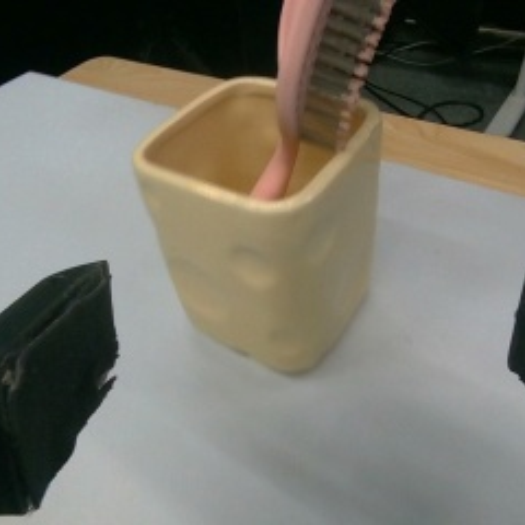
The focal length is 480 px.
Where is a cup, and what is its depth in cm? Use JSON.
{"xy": [270, 261], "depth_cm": 17.3}
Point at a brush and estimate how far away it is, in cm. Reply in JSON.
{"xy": [327, 66], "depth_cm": 15.3}
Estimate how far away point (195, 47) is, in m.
1.492
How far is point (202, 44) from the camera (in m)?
1.475
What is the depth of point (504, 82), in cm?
161.1
